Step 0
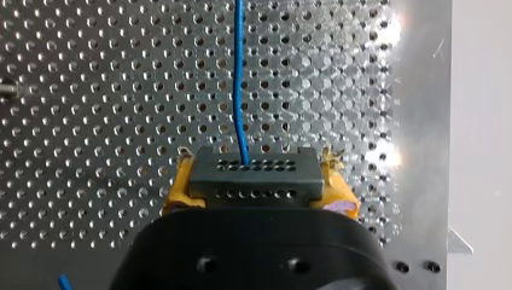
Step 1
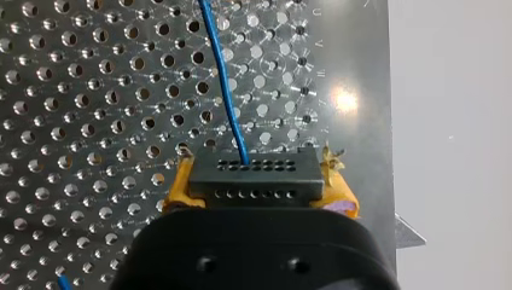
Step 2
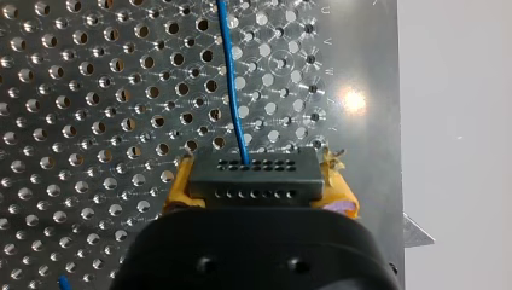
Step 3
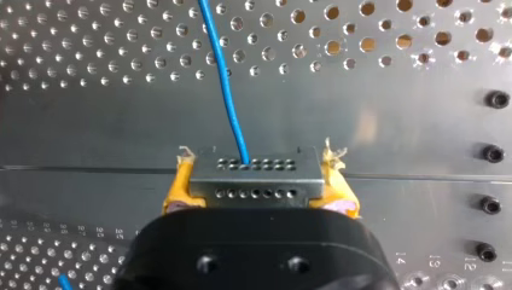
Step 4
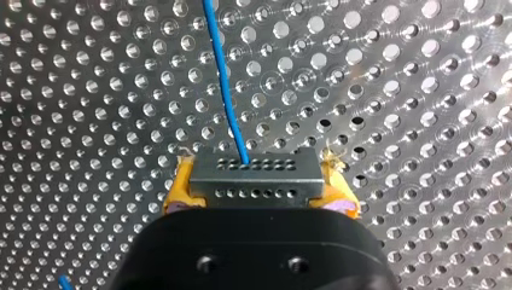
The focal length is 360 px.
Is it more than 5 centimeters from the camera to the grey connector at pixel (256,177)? yes
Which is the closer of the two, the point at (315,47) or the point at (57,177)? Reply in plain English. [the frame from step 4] Of the point at (315,47) and the point at (57,177), the shallower in depth is the point at (315,47).
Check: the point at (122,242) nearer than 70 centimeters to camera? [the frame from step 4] yes
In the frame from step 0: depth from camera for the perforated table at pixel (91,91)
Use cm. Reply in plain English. The perforated table at pixel (91,91) appears at a camera distance of 36.8 centimeters.
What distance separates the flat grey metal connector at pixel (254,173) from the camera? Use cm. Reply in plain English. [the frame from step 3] The distance from the camera to the flat grey metal connector at pixel (254,173) is 12.0 centimeters.
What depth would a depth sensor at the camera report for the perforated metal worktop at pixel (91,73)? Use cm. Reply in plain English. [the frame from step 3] The camera is separated from the perforated metal worktop at pixel (91,73) by 30.9 centimeters.
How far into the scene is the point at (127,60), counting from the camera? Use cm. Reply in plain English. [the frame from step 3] The depth of the point at (127,60) is 29.5 centimeters.
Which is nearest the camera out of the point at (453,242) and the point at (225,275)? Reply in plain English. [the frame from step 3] Comparing the point at (453,242) with the point at (225,275), the nearer to the camera is the point at (225,275).
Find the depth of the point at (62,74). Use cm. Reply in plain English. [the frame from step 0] The z-distance from the camera to the point at (62,74) is 36.8 centimeters.
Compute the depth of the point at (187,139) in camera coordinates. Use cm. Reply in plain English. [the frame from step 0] Relative to the camera, the point at (187,139) sits at a depth of 36.3 centimeters.
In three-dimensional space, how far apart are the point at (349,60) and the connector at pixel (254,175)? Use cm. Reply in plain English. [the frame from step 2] The point at (349,60) and the connector at pixel (254,175) sit about 18.1 centimeters from each other.
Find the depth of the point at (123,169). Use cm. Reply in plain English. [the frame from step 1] Measured from the camera, the point at (123,169) is 26.2 centimeters away.
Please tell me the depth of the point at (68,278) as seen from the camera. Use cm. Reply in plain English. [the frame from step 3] By my estimate, the point at (68,278) is 36.8 centimeters from the camera.
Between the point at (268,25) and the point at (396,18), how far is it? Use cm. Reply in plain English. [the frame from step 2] As the crow flies, the point at (396,18) to the point at (268,25) is 9.4 centimeters.
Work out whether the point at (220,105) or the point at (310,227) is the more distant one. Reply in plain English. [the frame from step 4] Seen from the camera, of the point at (220,105) and the point at (310,227) the further one is the point at (220,105).
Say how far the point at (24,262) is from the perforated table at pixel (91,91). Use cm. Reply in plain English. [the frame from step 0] Taking depth into account, the point at (24,262) and the perforated table at pixel (91,91) are 19.5 centimeters apart.
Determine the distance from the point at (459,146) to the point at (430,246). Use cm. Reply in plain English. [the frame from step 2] The real-world distance between the point at (459,146) and the point at (430,246) is approximately 8.8 centimeters.
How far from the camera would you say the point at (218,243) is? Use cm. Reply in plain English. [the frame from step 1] Along the camera's viewing axis, the point at (218,243) is 7.9 centimeters out.
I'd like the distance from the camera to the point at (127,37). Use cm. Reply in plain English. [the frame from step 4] From the lens, the point at (127,37) is about 23.8 centimeters away.
